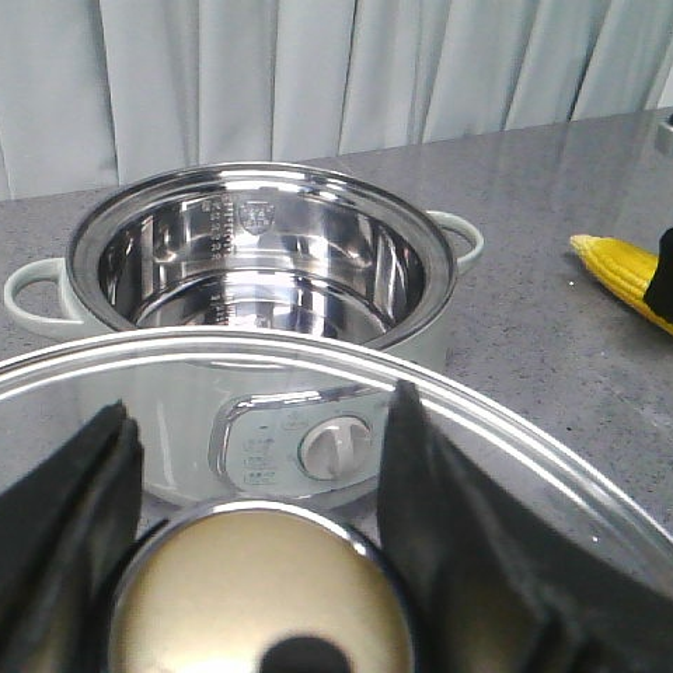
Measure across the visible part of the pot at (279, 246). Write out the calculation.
Actual span ≈ 22.8 cm
Opposite edges: (69, 244), (456, 274)
Span in pixels = sqrt((456 - 69)^2 + (274 - 244)^2) = 388 px
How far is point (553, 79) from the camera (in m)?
0.954
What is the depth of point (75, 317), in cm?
38.0
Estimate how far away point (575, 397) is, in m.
0.516
